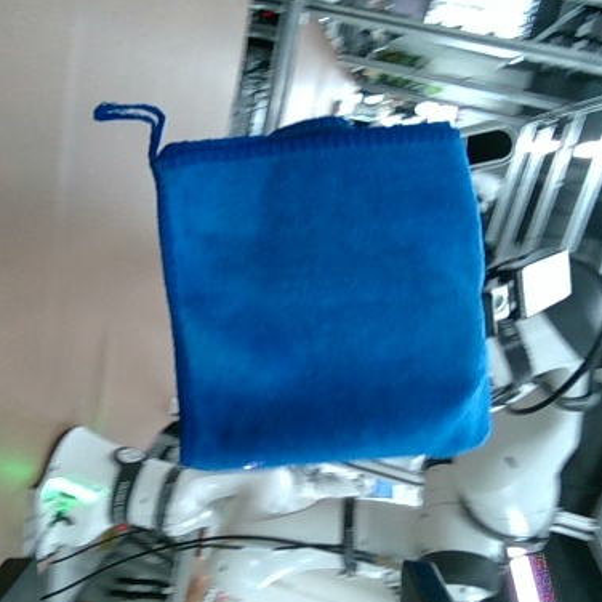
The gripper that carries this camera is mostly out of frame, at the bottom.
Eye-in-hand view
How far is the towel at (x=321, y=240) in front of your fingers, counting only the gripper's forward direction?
5.2 centimetres

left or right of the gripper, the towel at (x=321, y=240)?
Right

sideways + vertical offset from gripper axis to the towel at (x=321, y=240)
3.1 centimetres right, then 9.9 centimetres up

